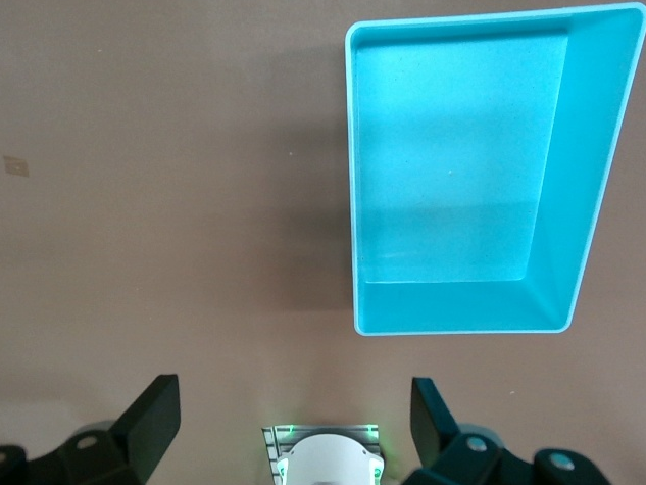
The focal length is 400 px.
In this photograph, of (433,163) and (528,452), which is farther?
(528,452)

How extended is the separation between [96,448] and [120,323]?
0.56 meters

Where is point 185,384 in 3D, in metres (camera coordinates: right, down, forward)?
(-0.225, 0.232, 0.643)

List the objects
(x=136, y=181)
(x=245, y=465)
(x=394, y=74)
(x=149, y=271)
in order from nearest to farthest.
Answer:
(x=394, y=74), (x=136, y=181), (x=149, y=271), (x=245, y=465)

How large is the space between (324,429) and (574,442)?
0.42m

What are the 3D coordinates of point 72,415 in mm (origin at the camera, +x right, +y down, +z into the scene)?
(-440, 304, 690)

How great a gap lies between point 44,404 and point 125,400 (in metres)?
0.15

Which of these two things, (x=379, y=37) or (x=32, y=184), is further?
(x=32, y=184)

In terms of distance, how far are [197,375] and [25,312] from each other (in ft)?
0.91

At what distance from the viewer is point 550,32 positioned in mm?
398

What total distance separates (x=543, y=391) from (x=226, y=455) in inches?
21.71

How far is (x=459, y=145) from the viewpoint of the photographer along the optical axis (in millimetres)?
455

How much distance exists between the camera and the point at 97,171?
49.8 centimetres

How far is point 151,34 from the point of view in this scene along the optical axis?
42.8 centimetres

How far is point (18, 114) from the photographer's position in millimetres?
474

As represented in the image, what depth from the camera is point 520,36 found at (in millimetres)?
404

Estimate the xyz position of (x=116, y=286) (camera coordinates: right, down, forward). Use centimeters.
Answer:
(-29.8, 6.4, 56.9)

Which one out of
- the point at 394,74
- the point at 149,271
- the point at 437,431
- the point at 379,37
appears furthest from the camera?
the point at 149,271

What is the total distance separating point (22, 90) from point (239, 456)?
0.65 m

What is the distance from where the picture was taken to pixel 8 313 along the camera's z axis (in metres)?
0.60

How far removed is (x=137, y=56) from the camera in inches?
17.25

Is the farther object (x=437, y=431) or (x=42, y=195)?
(x=42, y=195)

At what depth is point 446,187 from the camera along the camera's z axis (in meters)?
0.48
